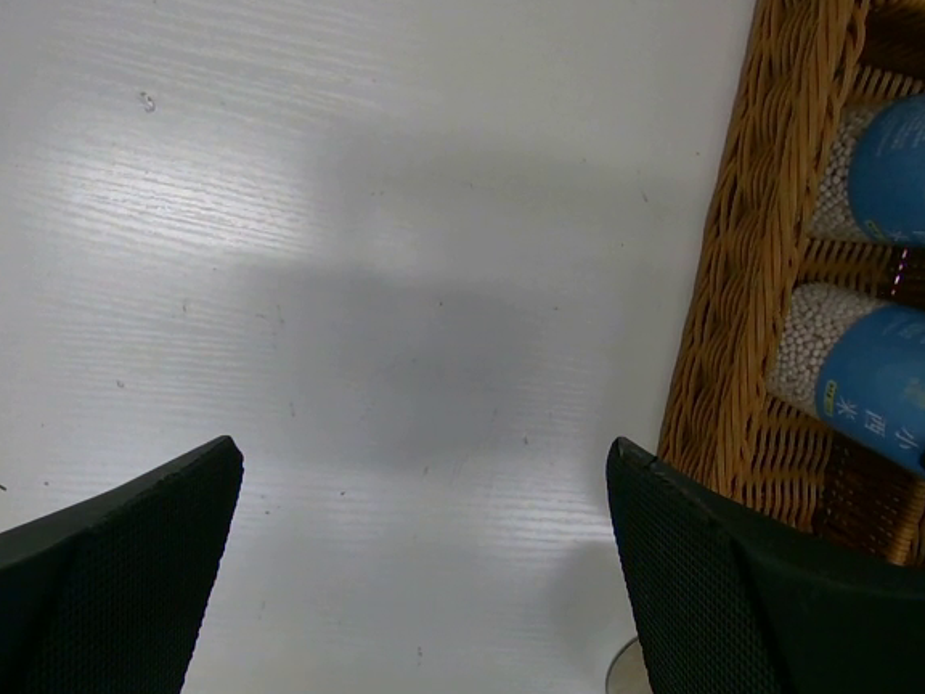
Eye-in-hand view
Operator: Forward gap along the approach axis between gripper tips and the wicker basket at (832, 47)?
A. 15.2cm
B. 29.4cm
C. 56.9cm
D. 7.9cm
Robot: A
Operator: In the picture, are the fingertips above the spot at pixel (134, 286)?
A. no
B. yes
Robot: A
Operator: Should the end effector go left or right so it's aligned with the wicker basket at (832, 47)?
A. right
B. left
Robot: A
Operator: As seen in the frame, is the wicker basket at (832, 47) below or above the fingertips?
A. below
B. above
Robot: B
